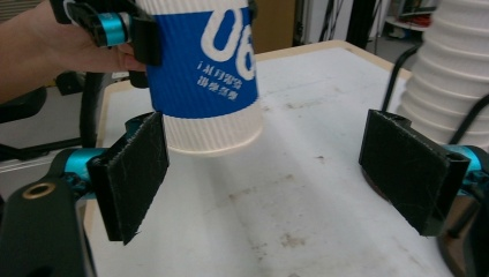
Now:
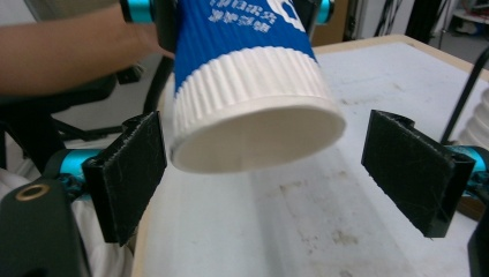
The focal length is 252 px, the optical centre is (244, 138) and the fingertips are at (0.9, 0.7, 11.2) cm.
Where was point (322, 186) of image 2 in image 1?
[270, 191]
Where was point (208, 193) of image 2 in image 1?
[154, 210]
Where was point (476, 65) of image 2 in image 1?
[396, 65]
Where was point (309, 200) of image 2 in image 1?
[258, 206]
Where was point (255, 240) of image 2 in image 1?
[205, 254]
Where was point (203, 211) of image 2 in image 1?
[150, 230]
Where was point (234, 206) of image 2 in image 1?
[183, 221]
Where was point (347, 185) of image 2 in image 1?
[294, 188]
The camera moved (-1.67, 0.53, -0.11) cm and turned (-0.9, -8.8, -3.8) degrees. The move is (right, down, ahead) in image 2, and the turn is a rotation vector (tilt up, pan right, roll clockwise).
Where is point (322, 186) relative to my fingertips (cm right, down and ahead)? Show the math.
In image 1: (270, 191)
Lens distortion: small
Corrected for the turn = (270, 191) rotated by (0.9, 8.8, 3.8) degrees = (306, 191)
Disparity in x = 306 − 322 = -16 px
Pixels from centre = 306 − 244 = 62 px
Depth = (focal length × move right − pixels from centre × move ahead) / disparity = (252 × (-1.67) − 62 × (-0.11)) / (-16) = (-420.84 − (-6.82)) / (-16) = -414.02 / (-16) = 25.9 cm
Right of the camera = (x − centre x) × depth / focal length = (322 − 244) × 25.9 / 252 = 8.0 cm
Down from the camera = (y − centre y) × depth / focal length = (186 − 138) × 25.9 / 252 = 4.9 cm
Offset = (right, down, depth) − fingertips = (8.0, 4.9, 25.9) − (0.9, 0.7, 11.2) = (7.1, 4.2, 14.7) cm
If I closed now, would that point be between the fingertips? no
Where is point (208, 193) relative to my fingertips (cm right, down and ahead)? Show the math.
In image 1: (154, 210)
Lens distortion: small
Corrected for the turn = (154, 210) rotated by (0.9, 8.8, 3.8) degrees = (192, 198)
Disparity in x = 192 − 208 = -16 px
Pixels from centre = 192 − 244 = -52 px
Depth = (focal length × move right − pixels from centre × move ahead) / disparity = (252 × (-1.67) − (-52) × (-0.11)) / (-16) = (-420.84 − 5.72) / (-16) = -426.56 / (-16) = 26.7 cm
Right of the camera = (x − centre x) × depth / focal length = (208 − 244) × 26.7 / 252 = -3.8 cm
Down from the camera = (y − centre y) × depth / focal length = (193 − 138) × 26.7 / 252 = 5.8 cm
Offset = (right, down, depth) − fingertips = (-3.8, 5.8, 26.7) − (0.9, 0.7, 11.2) = (-4.7, 5.1, 15.5) cm
If I closed now, would that point be between the fingertips? no
